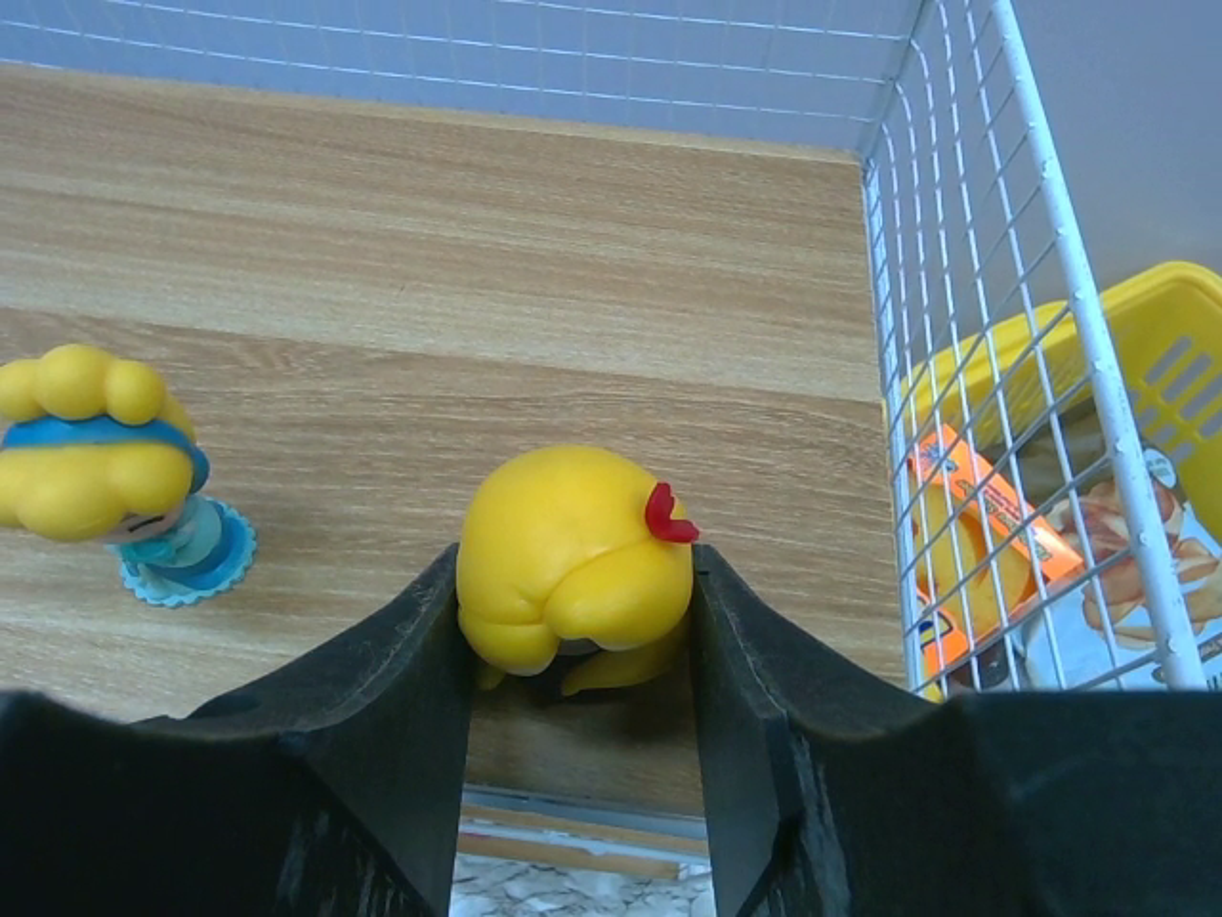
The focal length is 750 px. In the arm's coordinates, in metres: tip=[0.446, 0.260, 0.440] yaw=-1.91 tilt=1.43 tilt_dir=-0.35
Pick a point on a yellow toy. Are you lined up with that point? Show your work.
Yellow toy: pixel (575, 549)
Spot straight below the gripper: (585, 561)
Gap right in the picture ≈ -0.001 m
Gap up in the picture ≈ -0.015 m
Picture right, in the arm's axes = (cos(yaw), sin(yaw)) = (cos(-1.91), sin(-1.91)) = (-0.333, -0.943)
Picture up, in the arm's axes = (-sin(yaw), cos(yaw)) = (0.943, -0.333)
Move = gap right * picture right + gap up * picture up = -0.001 * (-0.333, -0.943) + (-0.015) * (0.943, -0.333) = (-0.014, 0.006) m
Goal = tip + move = (0.446, 0.260) + (-0.014, 0.006) = (0.432, 0.266) m
Distance to move = sqrt((-0.014)^2 + 0.006^2) = 0.015 m
Lined up (within 0.02 m)? 0.015 < 0.02, so yes
